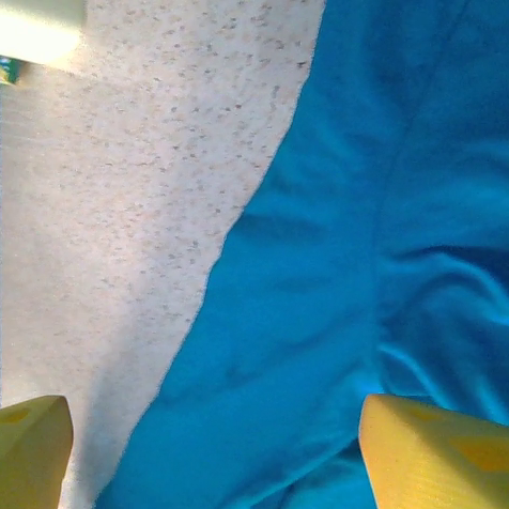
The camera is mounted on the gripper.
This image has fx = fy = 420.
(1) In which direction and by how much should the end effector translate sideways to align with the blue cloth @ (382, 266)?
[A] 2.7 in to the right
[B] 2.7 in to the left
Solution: [A]
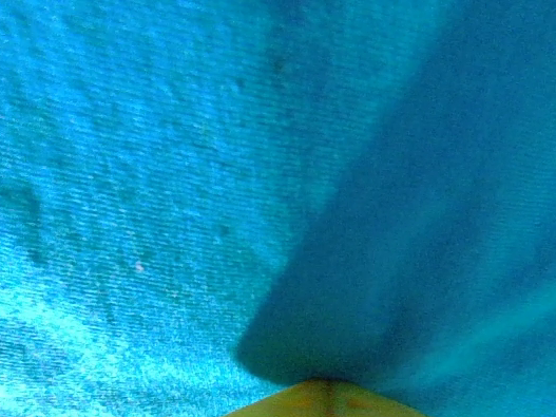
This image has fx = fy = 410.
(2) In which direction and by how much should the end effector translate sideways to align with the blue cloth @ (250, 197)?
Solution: 0.5 in to the left
